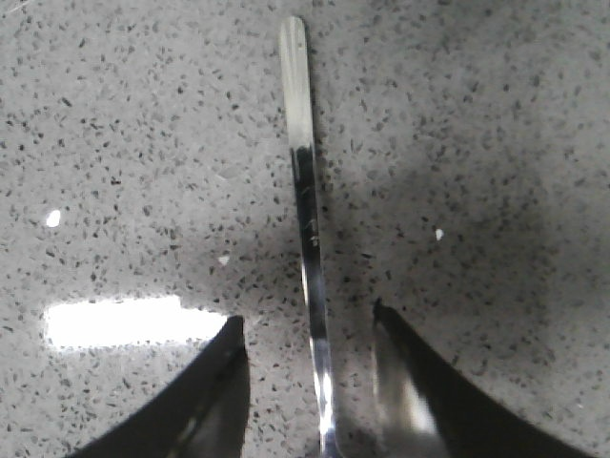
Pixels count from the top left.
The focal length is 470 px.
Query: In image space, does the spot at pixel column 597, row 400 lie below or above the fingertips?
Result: below
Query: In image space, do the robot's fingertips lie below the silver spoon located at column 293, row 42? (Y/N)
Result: Y
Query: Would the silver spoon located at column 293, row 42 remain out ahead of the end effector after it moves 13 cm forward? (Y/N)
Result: N
